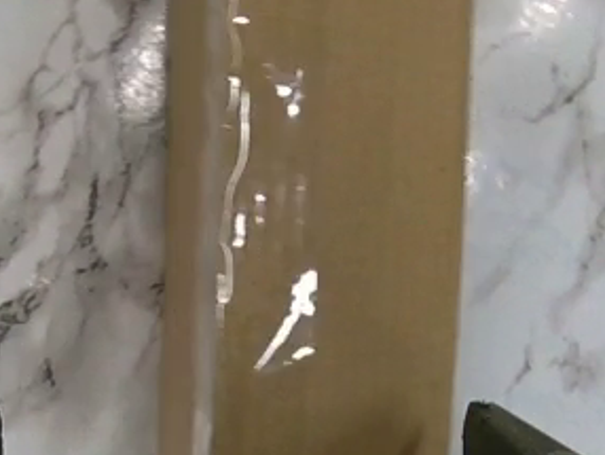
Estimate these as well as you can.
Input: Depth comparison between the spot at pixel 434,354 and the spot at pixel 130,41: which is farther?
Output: That would be the spot at pixel 130,41.
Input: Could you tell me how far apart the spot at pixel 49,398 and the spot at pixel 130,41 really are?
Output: It's about 107 mm.
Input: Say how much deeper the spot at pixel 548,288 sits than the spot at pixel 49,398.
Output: Looks like 37 mm.
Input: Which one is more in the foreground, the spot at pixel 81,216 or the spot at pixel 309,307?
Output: Looks like the spot at pixel 309,307.
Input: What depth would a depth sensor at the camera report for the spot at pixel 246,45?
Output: 151 mm.
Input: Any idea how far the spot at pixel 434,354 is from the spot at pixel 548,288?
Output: It's about 122 mm.
